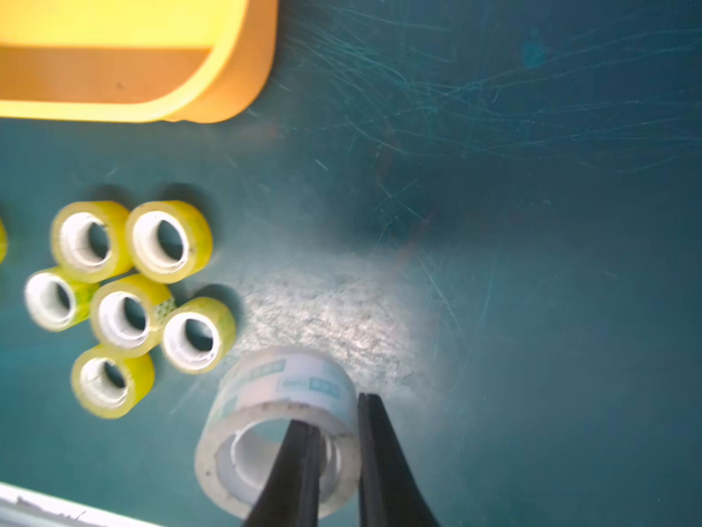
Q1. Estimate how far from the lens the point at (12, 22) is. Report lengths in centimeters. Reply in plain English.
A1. The z-distance from the camera to the point at (12, 22) is 16.0 cm.

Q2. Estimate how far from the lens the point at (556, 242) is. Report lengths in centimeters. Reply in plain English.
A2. The z-distance from the camera to the point at (556, 242) is 17.6 cm.

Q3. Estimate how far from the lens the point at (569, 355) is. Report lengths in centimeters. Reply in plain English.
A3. The z-distance from the camera to the point at (569, 355) is 18.7 cm.

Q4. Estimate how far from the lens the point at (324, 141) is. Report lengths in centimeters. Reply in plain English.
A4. The z-distance from the camera to the point at (324, 141) is 16.8 cm.

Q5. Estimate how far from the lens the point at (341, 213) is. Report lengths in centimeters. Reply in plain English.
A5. The z-distance from the camera to the point at (341, 213) is 17.6 cm.

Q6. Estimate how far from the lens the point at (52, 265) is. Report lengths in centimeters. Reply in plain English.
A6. The z-distance from the camera to the point at (52, 265) is 19.0 cm.

